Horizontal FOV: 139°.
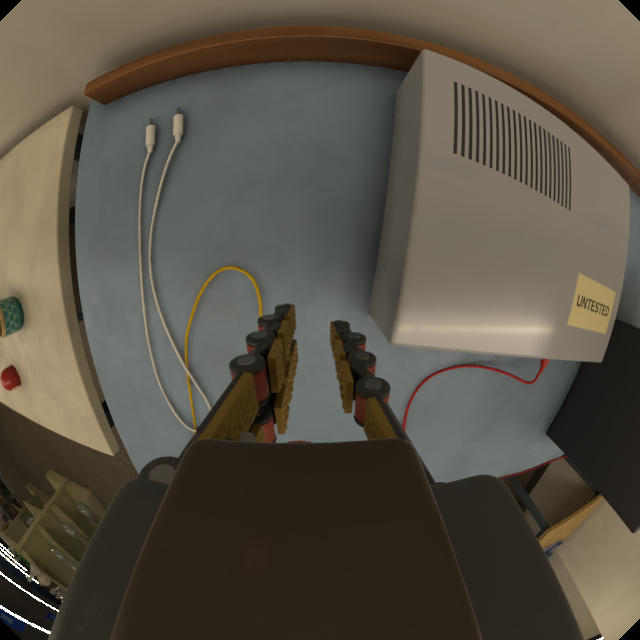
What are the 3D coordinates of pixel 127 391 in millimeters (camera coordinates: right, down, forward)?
(-294, 109, 318)

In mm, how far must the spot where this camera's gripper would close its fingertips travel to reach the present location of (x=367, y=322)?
138

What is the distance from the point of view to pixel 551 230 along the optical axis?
173 millimetres

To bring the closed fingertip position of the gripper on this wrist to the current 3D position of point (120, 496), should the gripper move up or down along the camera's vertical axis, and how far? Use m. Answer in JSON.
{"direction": "down", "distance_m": 0.021}

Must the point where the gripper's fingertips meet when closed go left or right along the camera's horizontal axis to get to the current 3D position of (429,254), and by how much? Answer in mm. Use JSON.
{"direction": "right", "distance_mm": 86}

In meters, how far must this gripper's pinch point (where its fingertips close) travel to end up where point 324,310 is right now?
0.12

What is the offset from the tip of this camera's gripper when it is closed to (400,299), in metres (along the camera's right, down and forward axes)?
(0.065, -0.032, 0.024)

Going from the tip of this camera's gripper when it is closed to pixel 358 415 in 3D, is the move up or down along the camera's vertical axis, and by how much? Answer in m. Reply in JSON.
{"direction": "down", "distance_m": 0.025}

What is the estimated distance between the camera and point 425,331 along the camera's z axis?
0.20 metres

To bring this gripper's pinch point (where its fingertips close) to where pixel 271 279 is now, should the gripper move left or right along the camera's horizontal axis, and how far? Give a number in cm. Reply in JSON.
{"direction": "left", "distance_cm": 4.8}

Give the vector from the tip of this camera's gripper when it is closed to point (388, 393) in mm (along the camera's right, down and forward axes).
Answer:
(32, 14, -65)

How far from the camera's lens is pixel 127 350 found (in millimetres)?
298

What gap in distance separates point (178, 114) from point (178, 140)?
1.39 inches

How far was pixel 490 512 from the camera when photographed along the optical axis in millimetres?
33

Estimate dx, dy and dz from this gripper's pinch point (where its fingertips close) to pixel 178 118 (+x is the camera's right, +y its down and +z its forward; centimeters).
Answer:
(-15.6, -24.5, 3.9)

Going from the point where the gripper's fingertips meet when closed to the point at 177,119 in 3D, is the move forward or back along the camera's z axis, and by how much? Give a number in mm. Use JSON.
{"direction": "forward", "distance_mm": 39}

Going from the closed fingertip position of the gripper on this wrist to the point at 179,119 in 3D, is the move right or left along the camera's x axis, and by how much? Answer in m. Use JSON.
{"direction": "left", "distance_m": 0.155}

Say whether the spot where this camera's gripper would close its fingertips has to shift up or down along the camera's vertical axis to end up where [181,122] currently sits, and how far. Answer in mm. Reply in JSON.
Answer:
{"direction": "up", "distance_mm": 241}
